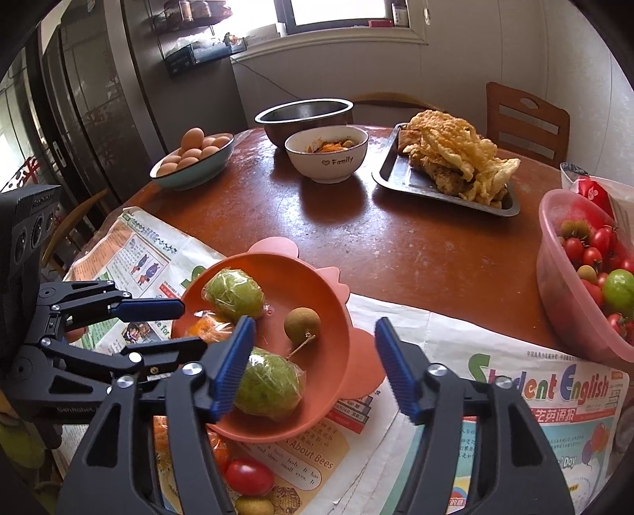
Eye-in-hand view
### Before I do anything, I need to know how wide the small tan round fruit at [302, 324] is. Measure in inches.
About 1.0 in

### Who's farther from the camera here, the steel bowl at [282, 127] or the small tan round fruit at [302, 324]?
The steel bowl

